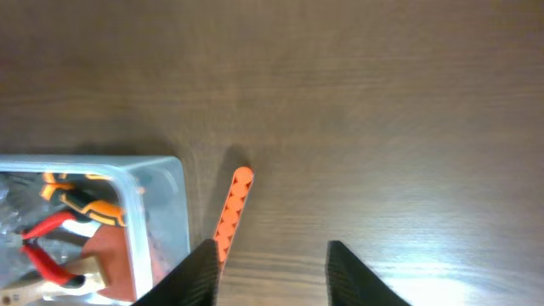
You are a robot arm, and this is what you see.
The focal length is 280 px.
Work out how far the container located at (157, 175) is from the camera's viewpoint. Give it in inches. 10.2 inches.
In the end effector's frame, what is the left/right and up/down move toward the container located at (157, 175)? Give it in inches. 4.2 inches to the left and 2.2 inches down.
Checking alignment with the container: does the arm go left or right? Left.
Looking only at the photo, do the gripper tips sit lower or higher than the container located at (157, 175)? Lower.
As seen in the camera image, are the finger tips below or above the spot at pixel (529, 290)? Above.
